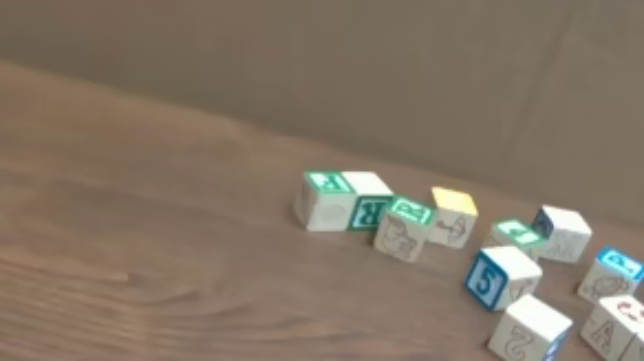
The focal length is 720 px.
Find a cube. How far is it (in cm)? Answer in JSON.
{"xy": [530, 333], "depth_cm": 39.7}
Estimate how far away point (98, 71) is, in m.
0.642
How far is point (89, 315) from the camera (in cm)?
36.4
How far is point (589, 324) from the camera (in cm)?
44.5
